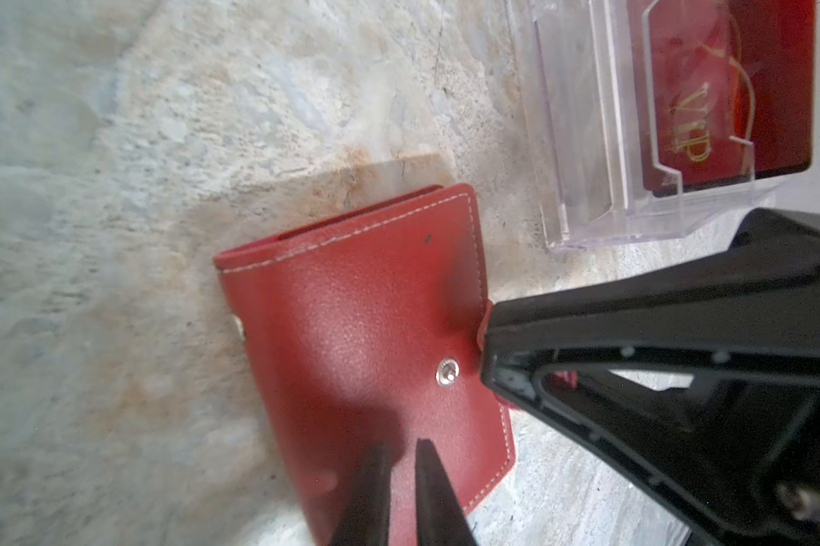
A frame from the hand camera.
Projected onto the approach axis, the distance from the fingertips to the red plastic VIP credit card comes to 8.7 cm.
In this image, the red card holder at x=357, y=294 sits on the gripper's left.
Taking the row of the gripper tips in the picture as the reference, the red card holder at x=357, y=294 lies above it.
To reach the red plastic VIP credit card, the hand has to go right.
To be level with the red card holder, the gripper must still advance 2.0 cm.
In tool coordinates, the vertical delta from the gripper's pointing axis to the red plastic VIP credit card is 10.3 cm up.
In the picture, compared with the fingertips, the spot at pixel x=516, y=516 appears lower.
